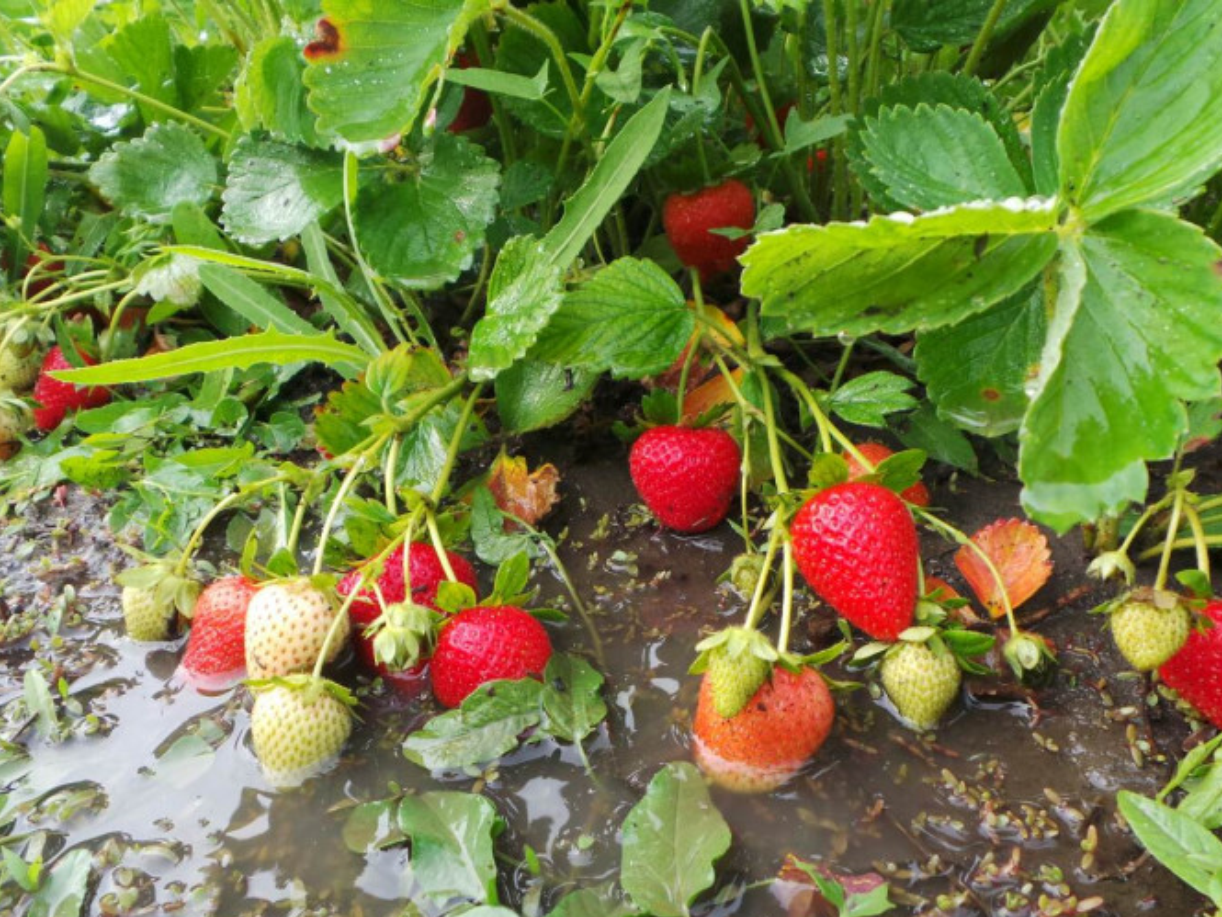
End to end, the serrated green leaf seen at 223,357 spans about 8.4 cm.
The span of the green strawberry seen at 298,726 from edge to edge is 2.4 cm.
Along the camera's viewing axis, the strawberry leaf seen at 1123,361 is 25.8 cm out.
To grasp the red strawberry seen at 860,555, the gripper must open about 2.8 cm.
The real-world length of the strawberry leaf seen at 1123,361 comes to approximately 6.2 cm.
From where the picture was taken, the green strawberry seen at 298,726 is about 32.1 cm away.
